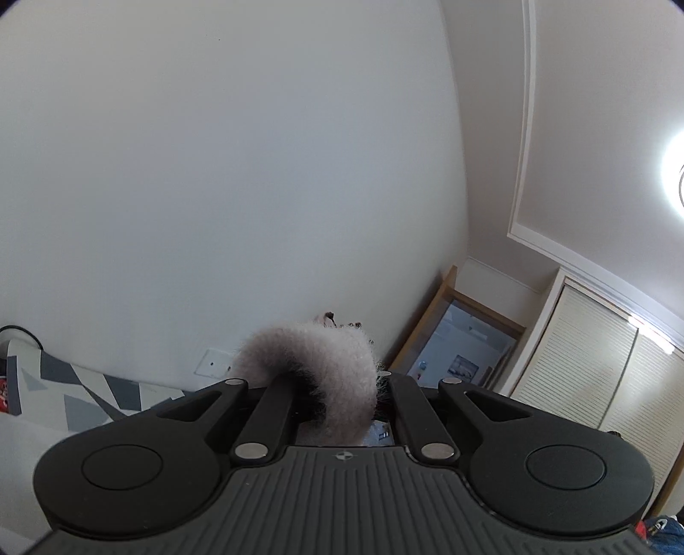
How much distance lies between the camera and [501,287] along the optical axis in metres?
2.686

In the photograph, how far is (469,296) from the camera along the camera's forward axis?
9.133ft

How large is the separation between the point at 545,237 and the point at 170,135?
235.9cm

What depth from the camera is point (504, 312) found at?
8.562ft

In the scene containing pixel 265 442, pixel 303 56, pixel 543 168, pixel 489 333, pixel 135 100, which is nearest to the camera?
pixel 265 442

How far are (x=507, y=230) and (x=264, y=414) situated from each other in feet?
7.860

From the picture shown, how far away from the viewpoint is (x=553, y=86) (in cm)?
98.7

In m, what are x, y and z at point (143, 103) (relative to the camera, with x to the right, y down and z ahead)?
(-0.367, -0.329, 0.429)

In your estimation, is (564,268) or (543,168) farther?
(564,268)

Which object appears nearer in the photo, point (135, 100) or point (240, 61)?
point (135, 100)

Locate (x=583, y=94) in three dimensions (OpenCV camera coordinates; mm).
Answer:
(1057, -831, 908)

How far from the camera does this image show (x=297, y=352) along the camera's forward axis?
0.103 m

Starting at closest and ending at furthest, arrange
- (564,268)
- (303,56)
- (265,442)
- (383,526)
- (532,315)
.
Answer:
(383,526) < (265,442) < (303,56) < (564,268) < (532,315)

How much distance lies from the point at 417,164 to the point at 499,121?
20.90 inches

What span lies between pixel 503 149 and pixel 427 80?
2.124 ft

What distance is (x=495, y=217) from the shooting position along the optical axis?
2.053 m

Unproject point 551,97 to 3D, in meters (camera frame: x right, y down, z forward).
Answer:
(0.963, -0.863, 1.048)

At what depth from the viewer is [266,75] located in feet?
1.938

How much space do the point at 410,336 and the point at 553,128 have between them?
161.3 cm

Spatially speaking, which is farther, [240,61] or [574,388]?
[574,388]

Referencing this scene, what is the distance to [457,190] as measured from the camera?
1836 millimetres

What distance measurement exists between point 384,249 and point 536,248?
139.7 centimetres

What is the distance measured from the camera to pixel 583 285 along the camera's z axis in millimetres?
1822
